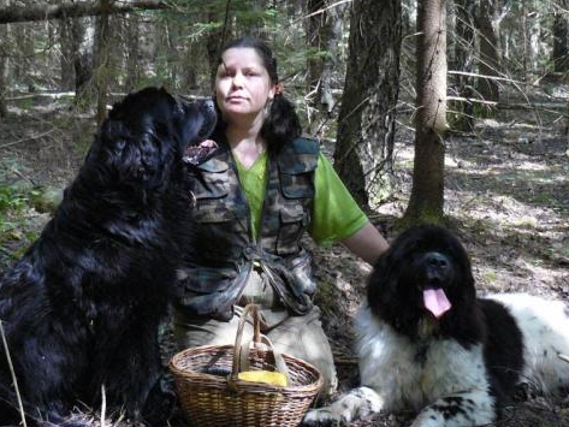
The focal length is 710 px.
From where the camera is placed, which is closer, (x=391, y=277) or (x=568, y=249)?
(x=391, y=277)

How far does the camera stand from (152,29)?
10.5 m

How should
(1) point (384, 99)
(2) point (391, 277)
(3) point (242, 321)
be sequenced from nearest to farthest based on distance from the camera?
(3) point (242, 321) < (2) point (391, 277) < (1) point (384, 99)

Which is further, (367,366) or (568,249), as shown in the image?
(568,249)

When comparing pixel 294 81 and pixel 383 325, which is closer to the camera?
pixel 383 325

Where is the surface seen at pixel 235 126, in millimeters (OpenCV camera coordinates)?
(-285, -500, 4097)

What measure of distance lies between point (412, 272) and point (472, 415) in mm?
833

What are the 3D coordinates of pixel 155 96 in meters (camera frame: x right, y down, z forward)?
(-0.66, -0.60, 3.65)

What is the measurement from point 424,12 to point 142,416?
152 inches

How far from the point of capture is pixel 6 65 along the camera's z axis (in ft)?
44.9

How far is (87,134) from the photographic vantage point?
341 inches

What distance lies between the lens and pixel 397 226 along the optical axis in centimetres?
616

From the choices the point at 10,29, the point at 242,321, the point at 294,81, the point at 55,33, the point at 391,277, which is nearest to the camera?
the point at 242,321

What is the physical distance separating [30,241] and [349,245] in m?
2.99

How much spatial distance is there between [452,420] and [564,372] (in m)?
1.23

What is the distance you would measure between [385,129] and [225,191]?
3205 mm

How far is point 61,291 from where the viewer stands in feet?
11.2

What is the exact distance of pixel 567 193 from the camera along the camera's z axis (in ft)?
33.3

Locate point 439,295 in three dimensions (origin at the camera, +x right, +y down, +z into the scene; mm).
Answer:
(851, 449, 3882)

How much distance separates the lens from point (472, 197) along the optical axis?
915 cm

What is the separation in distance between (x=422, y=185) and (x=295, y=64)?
2.74 m

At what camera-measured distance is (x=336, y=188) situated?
14.2 feet

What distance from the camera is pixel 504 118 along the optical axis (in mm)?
16740
